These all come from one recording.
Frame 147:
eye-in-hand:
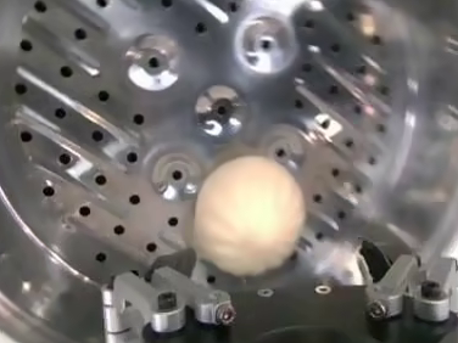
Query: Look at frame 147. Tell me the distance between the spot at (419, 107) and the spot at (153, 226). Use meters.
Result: 0.20 meters.
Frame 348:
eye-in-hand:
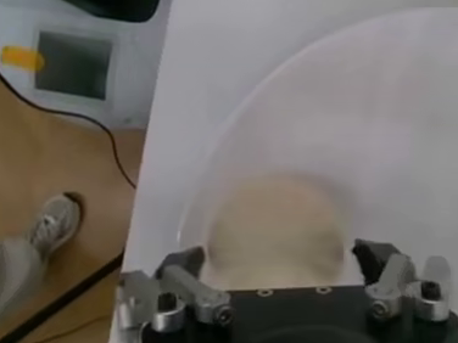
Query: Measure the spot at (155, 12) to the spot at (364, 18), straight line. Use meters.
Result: 0.65 meters.
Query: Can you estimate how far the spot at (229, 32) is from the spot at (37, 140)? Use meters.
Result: 0.97 meters.
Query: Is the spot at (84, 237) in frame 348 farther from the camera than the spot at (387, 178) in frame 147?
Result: Yep.
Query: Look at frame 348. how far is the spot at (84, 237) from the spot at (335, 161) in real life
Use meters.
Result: 0.94 meters.
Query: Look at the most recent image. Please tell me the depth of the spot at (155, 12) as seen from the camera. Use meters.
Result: 0.81 meters.
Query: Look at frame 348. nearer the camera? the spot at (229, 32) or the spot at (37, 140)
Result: The spot at (229, 32).
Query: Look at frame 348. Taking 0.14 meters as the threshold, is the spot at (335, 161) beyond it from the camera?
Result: Yep.
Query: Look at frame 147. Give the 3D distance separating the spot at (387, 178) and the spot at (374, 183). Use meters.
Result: 0.01 meters.
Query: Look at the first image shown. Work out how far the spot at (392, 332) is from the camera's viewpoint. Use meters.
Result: 0.14 meters.
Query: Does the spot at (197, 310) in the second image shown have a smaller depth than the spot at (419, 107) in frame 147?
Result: Yep.
